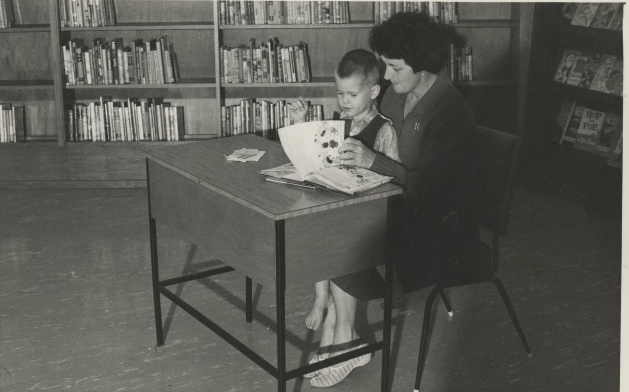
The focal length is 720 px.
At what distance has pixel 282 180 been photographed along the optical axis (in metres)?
2.12

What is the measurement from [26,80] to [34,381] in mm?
2866

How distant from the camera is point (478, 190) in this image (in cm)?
239

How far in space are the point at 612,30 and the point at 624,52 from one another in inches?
90.9

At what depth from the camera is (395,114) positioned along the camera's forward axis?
266cm

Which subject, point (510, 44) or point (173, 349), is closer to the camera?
point (173, 349)

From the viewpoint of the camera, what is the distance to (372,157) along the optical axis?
7.29ft

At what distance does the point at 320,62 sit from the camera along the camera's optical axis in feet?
15.7

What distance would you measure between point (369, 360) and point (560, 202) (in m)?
2.25

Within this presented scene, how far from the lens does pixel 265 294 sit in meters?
3.13

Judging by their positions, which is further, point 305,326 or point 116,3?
point 116,3

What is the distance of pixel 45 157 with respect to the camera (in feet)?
14.9

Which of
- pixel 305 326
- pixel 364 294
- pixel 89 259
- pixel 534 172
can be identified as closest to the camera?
pixel 364 294

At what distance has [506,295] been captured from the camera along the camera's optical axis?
8.00ft

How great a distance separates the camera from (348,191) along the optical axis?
195 centimetres

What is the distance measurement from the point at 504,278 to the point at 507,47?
2.02m

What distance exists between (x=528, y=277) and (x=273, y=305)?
1177mm

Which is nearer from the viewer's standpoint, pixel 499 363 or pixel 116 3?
pixel 499 363

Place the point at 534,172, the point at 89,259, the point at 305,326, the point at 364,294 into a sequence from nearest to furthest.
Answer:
1. the point at 364,294
2. the point at 305,326
3. the point at 89,259
4. the point at 534,172

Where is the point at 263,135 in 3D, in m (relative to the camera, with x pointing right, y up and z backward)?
(-0.34, 0.40, -4.73)

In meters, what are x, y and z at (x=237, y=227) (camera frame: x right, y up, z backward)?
(-0.23, -0.09, -2.10)

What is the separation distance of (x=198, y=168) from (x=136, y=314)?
92 cm

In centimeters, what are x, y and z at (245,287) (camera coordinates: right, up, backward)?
(-30, -40, -312)
